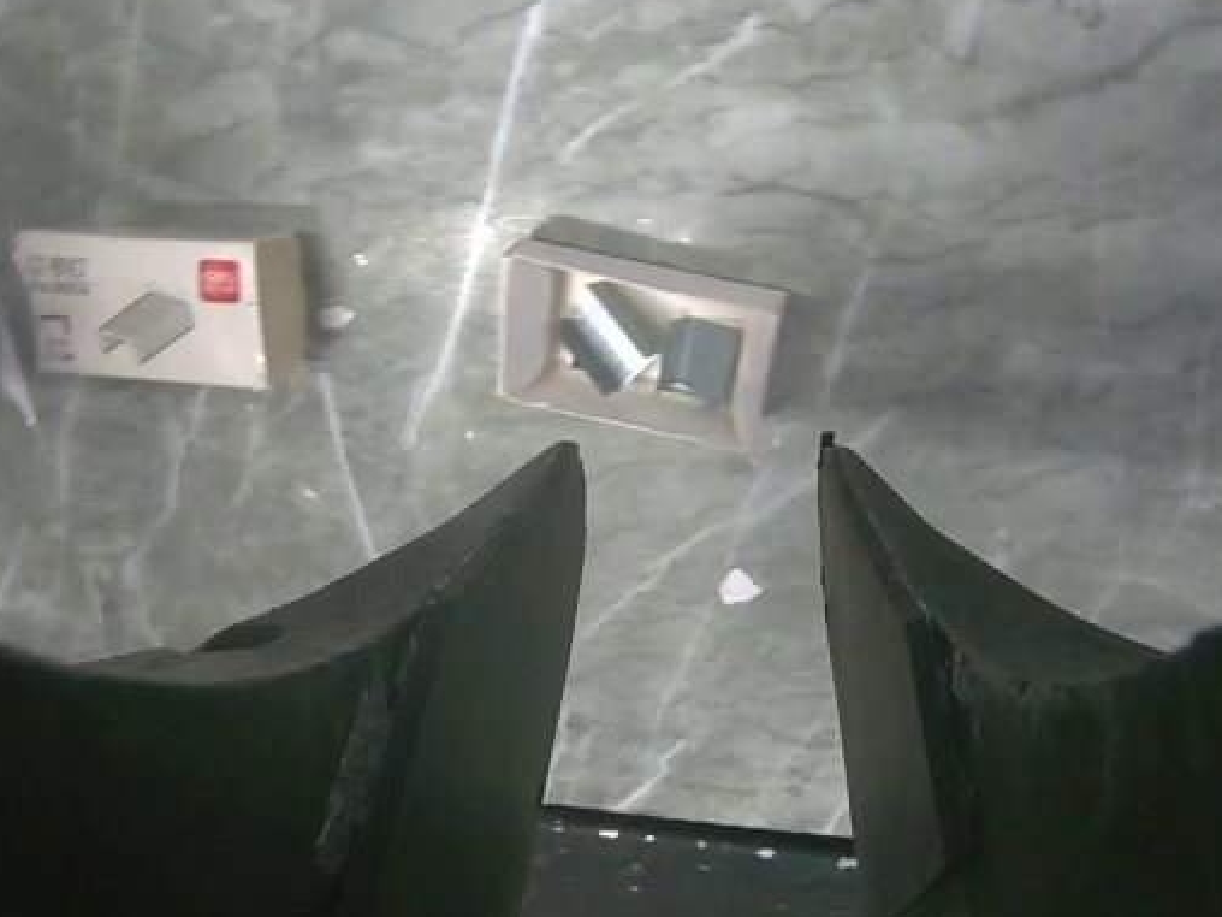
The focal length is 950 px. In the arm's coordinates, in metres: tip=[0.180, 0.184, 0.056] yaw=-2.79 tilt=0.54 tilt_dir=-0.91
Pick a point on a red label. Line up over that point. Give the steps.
Red label: pixel (220, 280)
Where the gripper would land: (749, 359)
Offset right in the picture: about -0.102 m
Offset up in the picture: about 0.017 m
Picture right, in the arm's axes = (cos(yaw), sin(yaw)) = (cos(-2.79), sin(-2.79)) = (-0.939, -0.344)
Picture up, in the arm's axes = (-sin(yaw), cos(yaw)) = (0.344, -0.939)
Move = offset right * picture right + offset up * picture up = -0.102 * (-0.939, -0.344) + 0.017 * (0.344, -0.939) = (0.102, 0.019) m
Target = tip + move = (0.180, 0.184) + (0.102, 0.019) = (0.282, 0.203) m
Distance to move = sqrt(0.102^2 + 0.019^2) = 0.104 m
Lined up already (within 0.02 m)? 0.104 >= 0.02, so no
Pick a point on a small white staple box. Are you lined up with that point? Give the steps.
Small white staple box: pixel (155, 306)
Where the gripper would land: (749, 359)
Offset right in the picture: about -0.117 m
Offset up in the picture: about 0.012 m
Picture right, in the arm's axes = (cos(yaw), sin(yaw)) = (cos(-2.79), sin(-2.79)) = (-0.939, -0.344)
Picture up, in the arm's axes = (-sin(yaw), cos(yaw)) = (0.344, -0.939)
Move = offset right * picture right + offset up * picture up = -0.117 * (-0.939, -0.344) + 0.012 * (0.344, -0.939) = (0.114, 0.029) m
Target = tip + move = (0.180, 0.184) + (0.114, 0.029) = (0.294, 0.213) m
Distance to move = sqrt(0.114^2 + 0.029^2) = 0.118 m
Lined up (within 0.02 m)? 0.118 >= 0.02, so no
